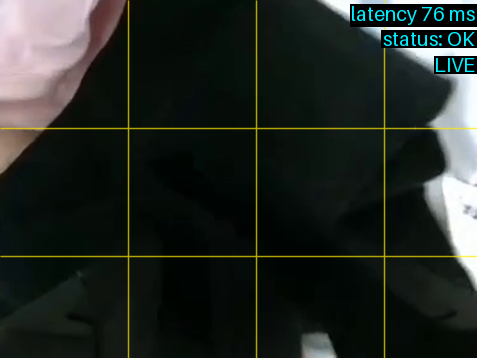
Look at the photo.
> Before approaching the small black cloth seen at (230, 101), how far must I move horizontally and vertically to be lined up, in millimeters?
Left 4 mm, up 36 mm.
